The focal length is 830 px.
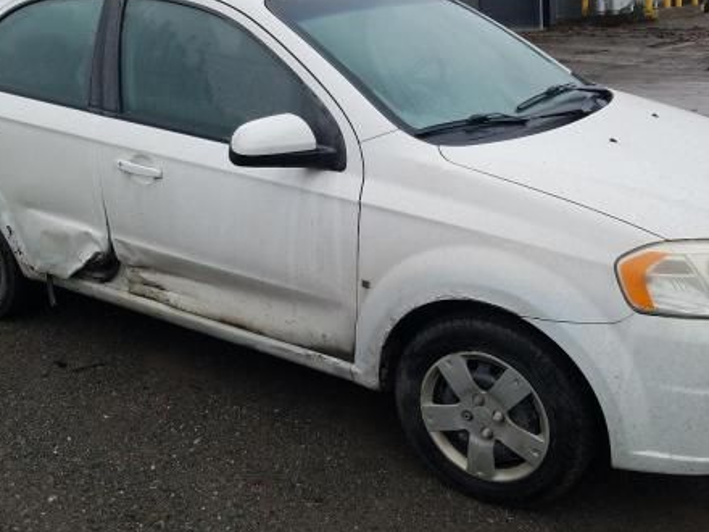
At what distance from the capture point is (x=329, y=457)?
3024 mm

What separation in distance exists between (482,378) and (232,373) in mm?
1407

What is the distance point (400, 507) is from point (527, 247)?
96cm

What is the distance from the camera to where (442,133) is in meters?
2.77

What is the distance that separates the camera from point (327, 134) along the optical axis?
2.78 m

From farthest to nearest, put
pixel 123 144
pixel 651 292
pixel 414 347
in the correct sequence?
pixel 123 144, pixel 414 347, pixel 651 292

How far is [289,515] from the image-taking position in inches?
107

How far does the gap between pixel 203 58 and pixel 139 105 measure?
0.34m

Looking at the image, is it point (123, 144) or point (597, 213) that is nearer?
point (597, 213)

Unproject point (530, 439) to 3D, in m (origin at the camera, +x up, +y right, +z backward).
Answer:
(-0.52, 0.53, -2.54)

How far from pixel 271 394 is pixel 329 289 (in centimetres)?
83

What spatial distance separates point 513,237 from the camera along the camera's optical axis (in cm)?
242

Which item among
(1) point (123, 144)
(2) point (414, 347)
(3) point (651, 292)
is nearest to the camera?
(3) point (651, 292)

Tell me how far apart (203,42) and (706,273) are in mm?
1957

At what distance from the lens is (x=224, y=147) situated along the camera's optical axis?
9.78ft

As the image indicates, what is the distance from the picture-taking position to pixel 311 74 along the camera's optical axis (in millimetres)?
2825

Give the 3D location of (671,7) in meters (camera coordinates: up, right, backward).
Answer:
(8.61, 10.54, -27.54)

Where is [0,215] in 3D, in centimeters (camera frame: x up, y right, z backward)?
(23, -160, -375)

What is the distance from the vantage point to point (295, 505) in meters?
2.76

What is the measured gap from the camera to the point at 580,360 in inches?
92.5

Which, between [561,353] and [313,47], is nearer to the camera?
[561,353]

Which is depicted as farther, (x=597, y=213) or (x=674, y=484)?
(x=674, y=484)

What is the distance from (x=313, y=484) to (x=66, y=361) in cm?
151
